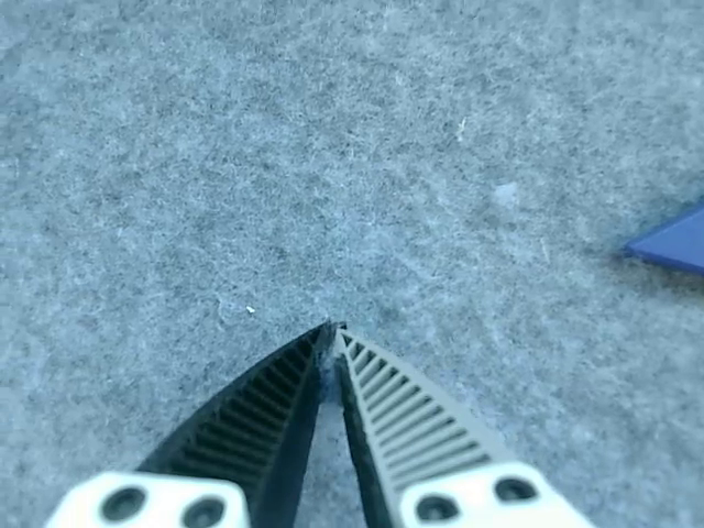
The estimated depth of pixel <285, 458> from the camera is ninety-three millimetres.
Pixel <673, 184> and pixel <496, 336> sit about sixty-one millimetres from each other.
The image puts pixel <593, 30> at a depth of one hundred forty millimetres.
Pixel <545, 503> appears at a camera distance of seventy-three millimetres.
The actual distance between pixel <658, 91> and pixel <593, 30> is close to twenty-five millimetres.
As the crow flies, pixel <516, 501> to pixel <285, 458> is forty-one millimetres.
Measured from the camera, pixel <658, 91> is one hundred thirty-four millimetres away.
The camera is separated from pixel <496, 336> by one hundred thirty-four millimetres.
